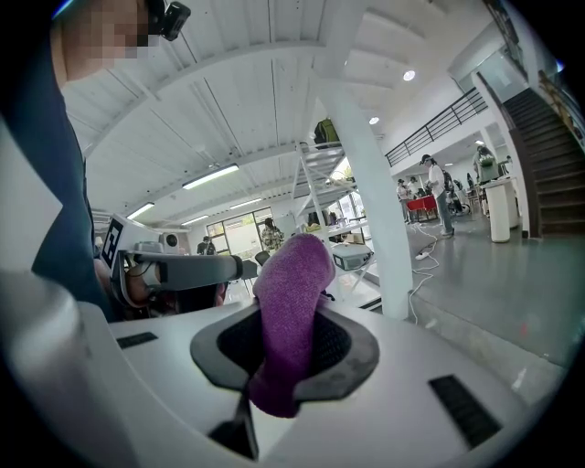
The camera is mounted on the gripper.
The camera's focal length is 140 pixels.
depth reading for the cloth at (288, 301): 8 centimetres
depth reading for the point at (390, 197): 101 centimetres
the point at (383, 207) distance to camera: 103 centimetres
distance from camera to the point at (228, 141): 199 centimetres
